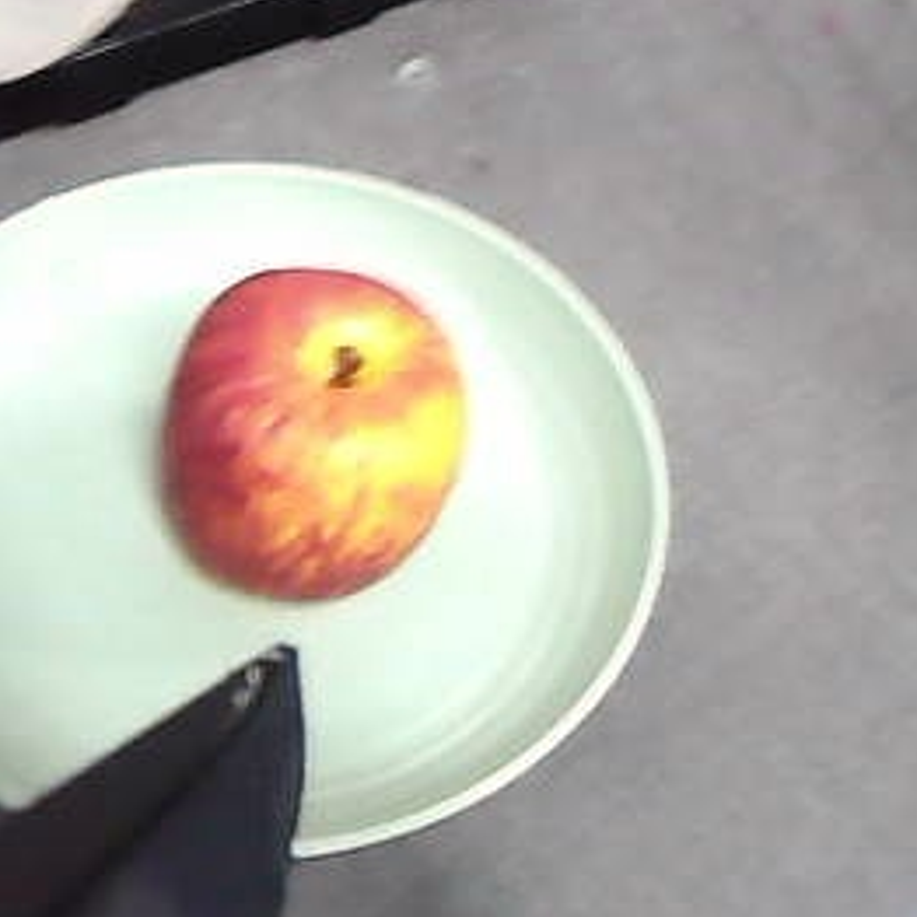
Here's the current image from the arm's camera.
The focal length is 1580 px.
> If you stood beside the camera facing the same way as the lens, which side is the apple on, left or right?
left
> In photo terms, if a rope tied to the pale green plate at (x=22, y=614) is pulled leftwards, does the pale green plate at (x=22, y=614) move toward the centre or away from the centre?
away from the centre
> Mirror this picture across its vertical midline: is the apple now left or right of centre?
right
